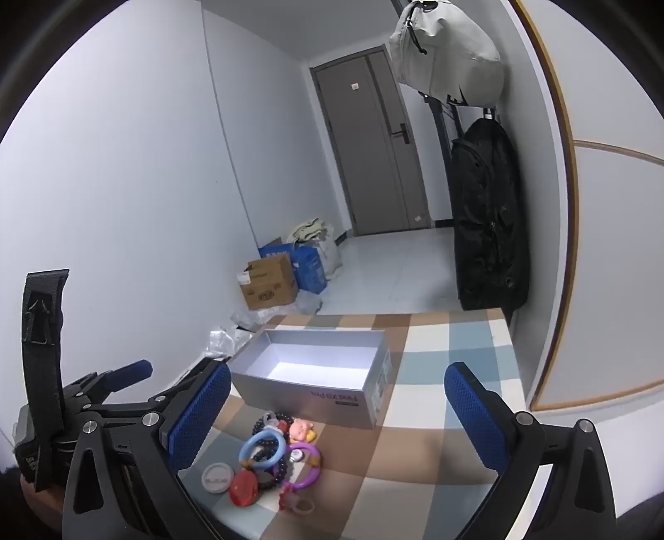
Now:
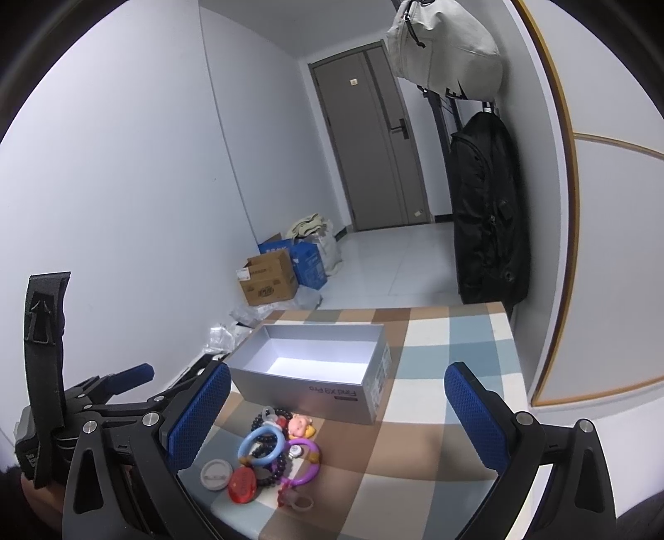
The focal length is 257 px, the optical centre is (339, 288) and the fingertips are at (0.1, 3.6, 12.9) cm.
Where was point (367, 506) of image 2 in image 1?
[367, 509]
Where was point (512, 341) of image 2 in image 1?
[511, 347]
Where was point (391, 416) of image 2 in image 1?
[391, 421]
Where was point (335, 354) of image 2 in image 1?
[336, 359]
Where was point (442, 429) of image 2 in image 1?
[442, 434]
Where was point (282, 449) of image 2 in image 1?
[283, 453]
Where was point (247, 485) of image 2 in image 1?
[249, 488]
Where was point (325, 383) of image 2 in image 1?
[327, 388]
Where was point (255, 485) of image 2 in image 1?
[257, 488]
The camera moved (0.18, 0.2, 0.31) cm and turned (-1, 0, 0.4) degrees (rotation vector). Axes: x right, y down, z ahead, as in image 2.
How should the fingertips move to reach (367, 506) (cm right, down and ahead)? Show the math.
Same point in image 1: (367, 509)
Lens distortion: too large to triangulate
Depth ≈ 14.6 cm
Right of the camera ≈ 2.2 cm
Down from the camera ≈ 17.1 cm
From the fingertips = (right, down, depth) − fingertips = (2.2, 17.1, 14.6) − (0.1, 3.6, 12.9) = (2.1, 13.5, 1.7) cm
Is that point where the fingertips would close? no
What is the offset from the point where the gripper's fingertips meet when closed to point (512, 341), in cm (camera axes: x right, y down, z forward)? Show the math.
Same point in image 1: (511, 347)
Lens distortion: too large to triangulate
Depth ≈ 25.9 cm
Right of the camera ≈ 21.4 cm
Down from the camera ≈ 6.5 cm
From the fingertips = (right, down, depth) − fingertips = (21.4, 6.5, 25.9) − (0.1, 3.6, 12.9) = (21.3, 2.9, 13.0) cm
Is that point where the fingertips would close? no
